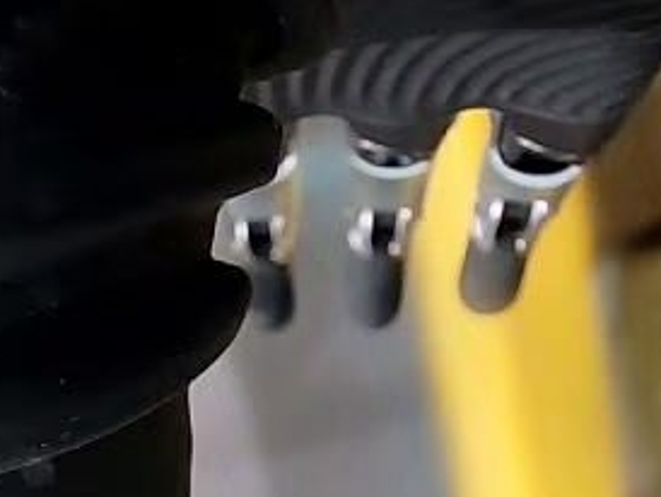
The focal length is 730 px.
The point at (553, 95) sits 11.7 centimetres from the camera.
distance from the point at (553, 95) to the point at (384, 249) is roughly 8.9 centimetres
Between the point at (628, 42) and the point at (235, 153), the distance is 6.0 centimetres.
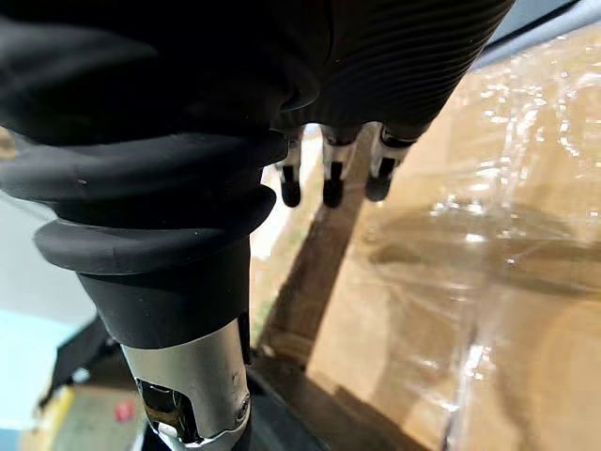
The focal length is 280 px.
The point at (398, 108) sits 9.2 centimetres from the camera.
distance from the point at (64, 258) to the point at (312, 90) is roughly 6.8 centimetres
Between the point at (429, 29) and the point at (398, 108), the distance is 3.1 centimetres.
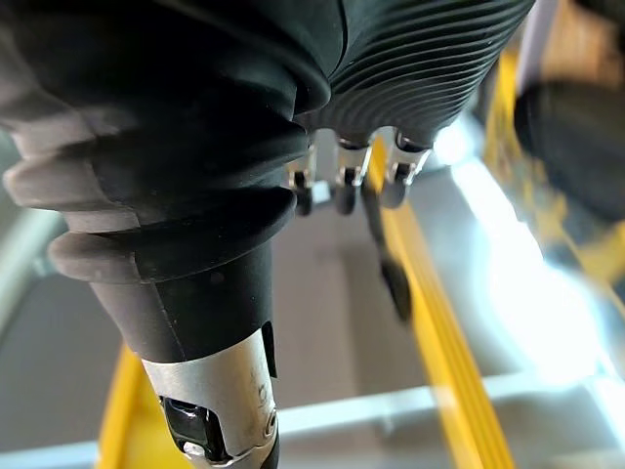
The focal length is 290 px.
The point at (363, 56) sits 8.1 centimetres from the camera.
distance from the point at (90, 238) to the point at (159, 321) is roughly 2.7 centimetres
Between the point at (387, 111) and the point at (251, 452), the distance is 12.8 centimetres.
